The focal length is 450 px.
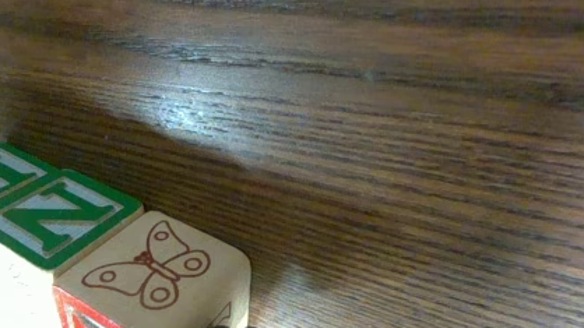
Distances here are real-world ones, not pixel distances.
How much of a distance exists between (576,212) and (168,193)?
77 millimetres

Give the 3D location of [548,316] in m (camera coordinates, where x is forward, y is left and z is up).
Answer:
(0.074, -0.039, -0.023)

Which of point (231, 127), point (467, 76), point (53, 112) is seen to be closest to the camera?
point (467, 76)

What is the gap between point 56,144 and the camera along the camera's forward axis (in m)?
0.116

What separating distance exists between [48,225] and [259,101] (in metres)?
0.058

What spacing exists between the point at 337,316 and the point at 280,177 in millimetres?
32

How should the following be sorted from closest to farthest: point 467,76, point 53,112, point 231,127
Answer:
point 467,76
point 231,127
point 53,112

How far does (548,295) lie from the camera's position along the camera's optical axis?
7.2 cm

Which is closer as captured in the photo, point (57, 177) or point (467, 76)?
point (467, 76)

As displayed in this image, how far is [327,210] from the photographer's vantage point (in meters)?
0.084

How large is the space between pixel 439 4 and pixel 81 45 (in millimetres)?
73

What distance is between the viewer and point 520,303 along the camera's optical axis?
0.075 meters

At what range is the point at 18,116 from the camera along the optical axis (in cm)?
11.9

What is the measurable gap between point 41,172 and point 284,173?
0.238 ft

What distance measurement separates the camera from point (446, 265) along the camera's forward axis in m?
0.078

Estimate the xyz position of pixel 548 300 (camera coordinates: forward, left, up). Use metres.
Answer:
(0.073, -0.038, -0.021)

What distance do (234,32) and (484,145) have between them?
4.3 cm

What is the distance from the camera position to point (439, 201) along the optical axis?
7.4cm

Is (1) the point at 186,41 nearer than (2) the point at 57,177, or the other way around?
(1) the point at 186,41

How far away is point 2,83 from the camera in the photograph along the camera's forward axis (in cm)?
11.6

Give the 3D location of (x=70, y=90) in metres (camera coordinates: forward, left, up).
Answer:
(0.104, 0.053, 0.018)

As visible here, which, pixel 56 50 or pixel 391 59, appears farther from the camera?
pixel 56 50

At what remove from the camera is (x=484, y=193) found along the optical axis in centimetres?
7.0
